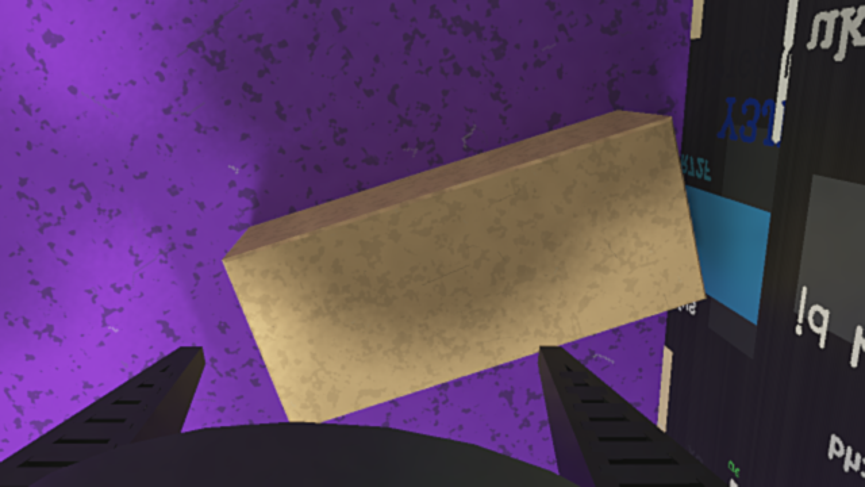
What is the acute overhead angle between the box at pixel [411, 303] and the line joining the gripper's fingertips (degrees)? approx. 17°
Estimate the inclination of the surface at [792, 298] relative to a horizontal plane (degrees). approx. 90°
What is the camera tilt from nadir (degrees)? approx. 16°
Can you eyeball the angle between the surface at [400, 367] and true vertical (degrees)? approx. 90°
